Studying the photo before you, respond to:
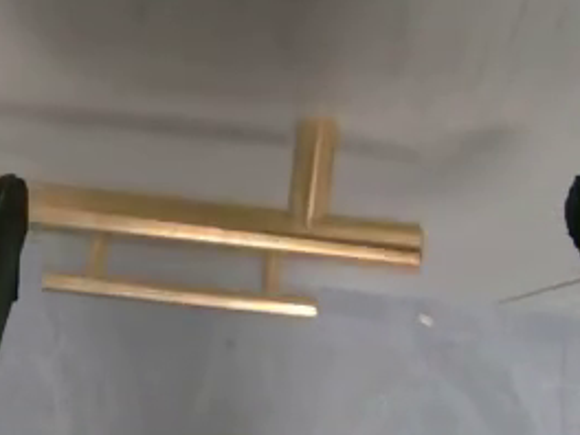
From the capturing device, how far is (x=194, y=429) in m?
0.559

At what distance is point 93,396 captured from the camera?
21.92 inches

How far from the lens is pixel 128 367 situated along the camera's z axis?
0.565m

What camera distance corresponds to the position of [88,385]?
1.832ft

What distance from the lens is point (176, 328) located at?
0.577 meters

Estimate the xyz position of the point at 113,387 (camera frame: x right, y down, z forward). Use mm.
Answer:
(-140, 135, 560)

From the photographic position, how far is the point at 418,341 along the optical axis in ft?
1.953

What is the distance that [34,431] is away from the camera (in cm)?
54.4

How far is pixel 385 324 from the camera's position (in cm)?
59.6

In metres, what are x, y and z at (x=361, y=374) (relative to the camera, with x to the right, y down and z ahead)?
(0.058, 0.127, 0.584)

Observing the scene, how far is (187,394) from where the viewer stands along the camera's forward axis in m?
0.566
